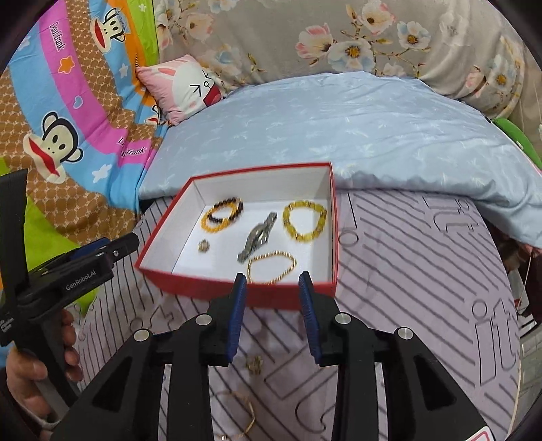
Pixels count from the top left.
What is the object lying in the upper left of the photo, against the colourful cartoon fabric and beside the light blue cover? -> It is a small pillow with a pink, white and red pattern.
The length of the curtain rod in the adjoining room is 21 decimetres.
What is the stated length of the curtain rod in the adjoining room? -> 21 decimetres
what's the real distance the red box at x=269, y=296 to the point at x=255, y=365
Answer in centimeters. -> 7 centimeters
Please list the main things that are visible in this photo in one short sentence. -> The photo shows a red and white box containing bracelets and other small items, a patterned bedsheet, a light blue cover, a small pillow, colourful and floral fabrics, and black gripper parts.
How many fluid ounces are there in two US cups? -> 16 US fluid ounces
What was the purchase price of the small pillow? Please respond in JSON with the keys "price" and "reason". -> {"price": null, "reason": "The price of the pillow cannot be determined from the photo."}
